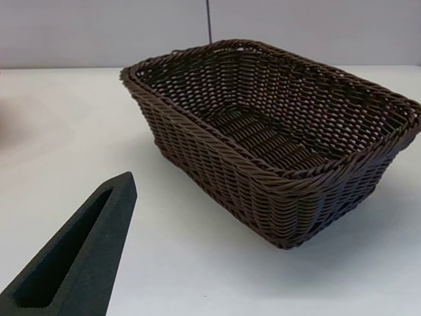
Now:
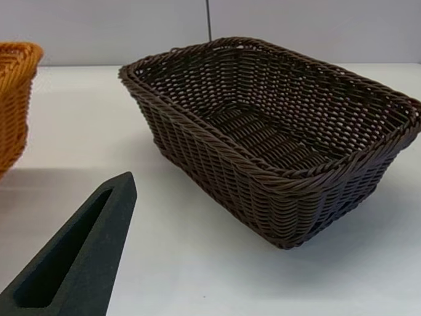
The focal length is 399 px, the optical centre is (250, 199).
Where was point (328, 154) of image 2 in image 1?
[328, 155]
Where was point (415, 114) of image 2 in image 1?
[414, 116]
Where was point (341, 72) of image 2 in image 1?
[341, 74]
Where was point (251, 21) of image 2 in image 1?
[251, 23]
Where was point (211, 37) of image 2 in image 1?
[211, 39]
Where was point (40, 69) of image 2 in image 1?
[41, 71]
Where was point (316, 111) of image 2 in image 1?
[315, 112]
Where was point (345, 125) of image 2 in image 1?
[345, 127]
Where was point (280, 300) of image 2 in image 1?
[280, 300]
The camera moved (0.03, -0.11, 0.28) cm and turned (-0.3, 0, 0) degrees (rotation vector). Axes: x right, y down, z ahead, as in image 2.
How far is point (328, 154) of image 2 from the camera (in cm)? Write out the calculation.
Same point in image 1: (328, 155)
Lens distortion: small
With the camera's turn undone = (328, 155) rotated by (0.3, 0, 0) degrees = (328, 153)
Disparity in y = 153 - 154 = -1 px, too small to triangulate
Depth by eye ≈ 44.6 cm
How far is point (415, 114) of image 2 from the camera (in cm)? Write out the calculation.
Same point in image 1: (414, 116)
Lens distortion: small
With the camera's turn undone = (414, 116) rotated by (0.3, 0, 0) degrees = (414, 114)
Disparity in x = 414 - 415 = -1 px, too small to triangulate
Depth by eye ≈ 35.3 cm
